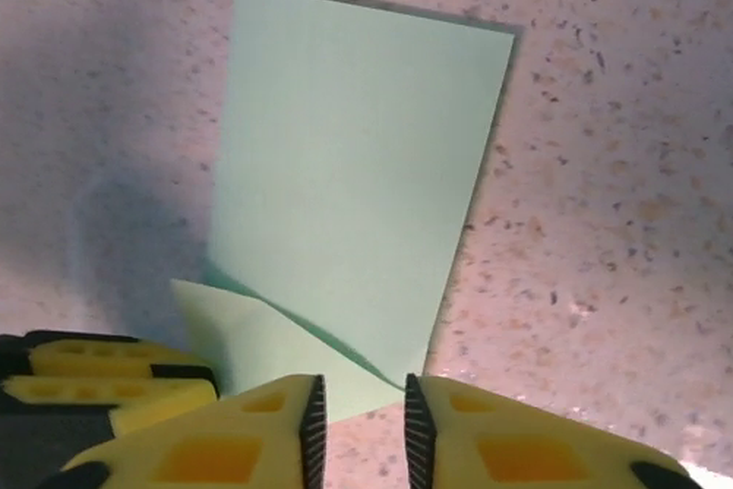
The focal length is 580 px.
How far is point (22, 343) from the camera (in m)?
0.200
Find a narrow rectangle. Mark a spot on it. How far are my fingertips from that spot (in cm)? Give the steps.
Where the fingertips would meet: at (366, 403), depth ~ 9.3 cm
Narrow rectangle: at (356, 170), depth ~ 16.2 cm
Forward = object depth - fingertip depth = 16.2 - 9.3 = 6.9 cm
Right of the fingertips ~ -0.2 cm
Down from the fingertips ~ -4.0 cm
Straight-line distance = sqrt(forward**2 + right**2 + down**2) = sqrt(6.9**2 + (-0.2)**2 + (-4.0)**2) = 8.0 cm
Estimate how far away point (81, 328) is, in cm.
28.8
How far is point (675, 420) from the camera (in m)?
0.114
